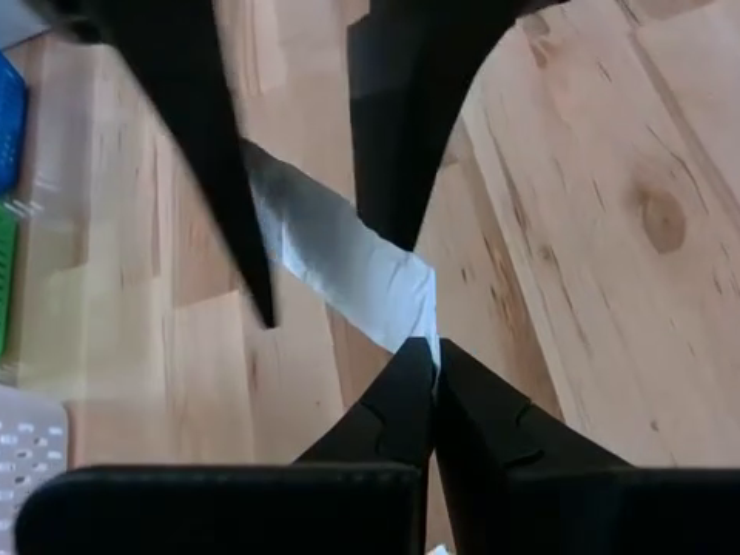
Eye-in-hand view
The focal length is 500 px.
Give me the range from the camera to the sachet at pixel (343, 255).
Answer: Roughly 11 centimetres from the viewpoint.
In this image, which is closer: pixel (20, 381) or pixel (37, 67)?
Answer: The nearer one is pixel (20, 381).
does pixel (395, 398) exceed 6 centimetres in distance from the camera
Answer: yes
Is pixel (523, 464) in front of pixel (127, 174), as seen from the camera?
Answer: yes
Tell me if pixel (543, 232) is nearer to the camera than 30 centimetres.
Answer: yes
